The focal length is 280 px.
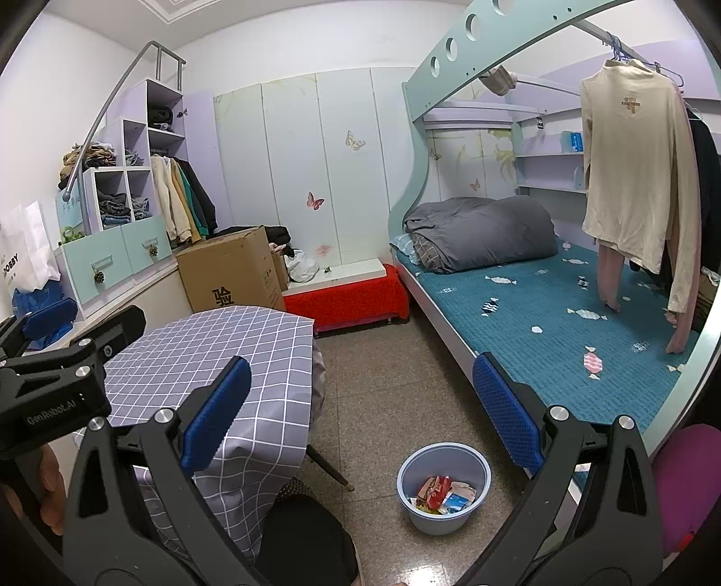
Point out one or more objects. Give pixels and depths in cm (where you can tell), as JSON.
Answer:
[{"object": "grey checked cloth", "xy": [212, 352], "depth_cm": 48.5}, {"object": "teal mattress", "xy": [563, 316], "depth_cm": 82.4}, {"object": "light blue trash bin", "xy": [444, 519]}]

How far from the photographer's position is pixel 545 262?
52.40 inches

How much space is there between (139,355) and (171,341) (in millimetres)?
101

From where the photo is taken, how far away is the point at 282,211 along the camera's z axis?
6.141 feet

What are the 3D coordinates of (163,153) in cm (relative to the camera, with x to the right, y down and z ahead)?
(-141.2, -88.1, 144.9)

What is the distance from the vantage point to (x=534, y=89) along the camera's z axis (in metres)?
1.360

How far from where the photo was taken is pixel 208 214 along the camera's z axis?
4.977ft

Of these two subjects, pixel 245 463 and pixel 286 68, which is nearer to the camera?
pixel 245 463

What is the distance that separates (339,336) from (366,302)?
30.6cm

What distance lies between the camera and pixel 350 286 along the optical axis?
1.728 m

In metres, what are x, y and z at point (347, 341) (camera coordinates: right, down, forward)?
(-0.096, 0.409, 1.759)

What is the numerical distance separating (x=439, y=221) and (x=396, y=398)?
991mm

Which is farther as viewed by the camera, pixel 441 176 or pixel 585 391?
pixel 441 176

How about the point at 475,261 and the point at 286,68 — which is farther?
the point at 286,68

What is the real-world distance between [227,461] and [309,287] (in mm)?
1497

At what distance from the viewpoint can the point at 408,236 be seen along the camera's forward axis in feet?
6.105

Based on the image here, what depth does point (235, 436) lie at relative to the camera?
0.922 ft

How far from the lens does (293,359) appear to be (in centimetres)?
43.2
